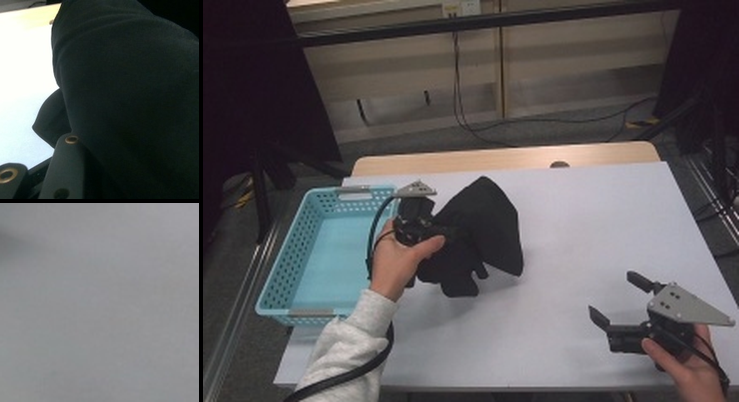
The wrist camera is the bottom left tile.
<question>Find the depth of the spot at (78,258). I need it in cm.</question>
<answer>28.0</answer>
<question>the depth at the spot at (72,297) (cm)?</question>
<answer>24.5</answer>
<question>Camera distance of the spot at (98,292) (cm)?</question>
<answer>25.3</answer>
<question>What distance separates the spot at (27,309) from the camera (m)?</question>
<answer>0.233</answer>
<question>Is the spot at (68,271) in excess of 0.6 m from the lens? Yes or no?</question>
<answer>no</answer>
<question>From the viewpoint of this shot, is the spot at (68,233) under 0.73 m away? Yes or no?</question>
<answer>yes</answer>
